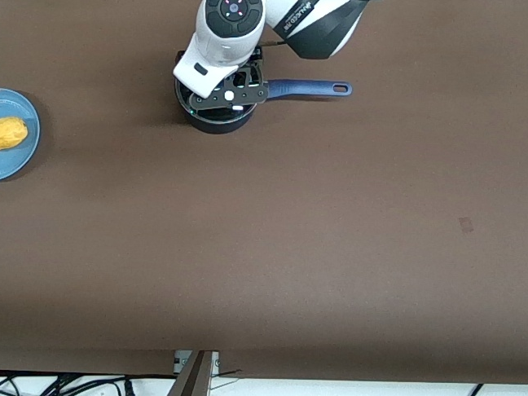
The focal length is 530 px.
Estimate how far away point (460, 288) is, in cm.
100.3
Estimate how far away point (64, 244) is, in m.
1.031
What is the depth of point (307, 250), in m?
1.029
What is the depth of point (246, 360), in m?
0.958
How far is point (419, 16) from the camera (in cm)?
118.9
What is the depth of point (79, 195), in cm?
105.9
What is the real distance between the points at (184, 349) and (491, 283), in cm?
59.0
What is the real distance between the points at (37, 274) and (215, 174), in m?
0.391
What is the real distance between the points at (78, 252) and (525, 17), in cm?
108.5
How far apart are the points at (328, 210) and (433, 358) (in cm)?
31.6
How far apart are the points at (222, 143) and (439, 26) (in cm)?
55.6
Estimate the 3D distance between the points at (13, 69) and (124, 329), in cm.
58.8
